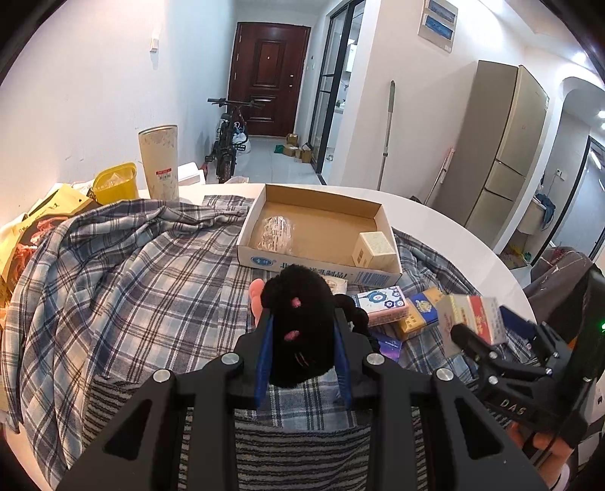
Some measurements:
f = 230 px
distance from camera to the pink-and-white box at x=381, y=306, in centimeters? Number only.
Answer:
26
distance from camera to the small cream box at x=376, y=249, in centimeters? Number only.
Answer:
32
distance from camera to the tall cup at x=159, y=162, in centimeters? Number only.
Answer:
35
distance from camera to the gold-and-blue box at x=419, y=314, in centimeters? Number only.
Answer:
26
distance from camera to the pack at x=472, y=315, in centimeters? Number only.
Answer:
17
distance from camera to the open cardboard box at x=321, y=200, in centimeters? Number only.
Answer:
45
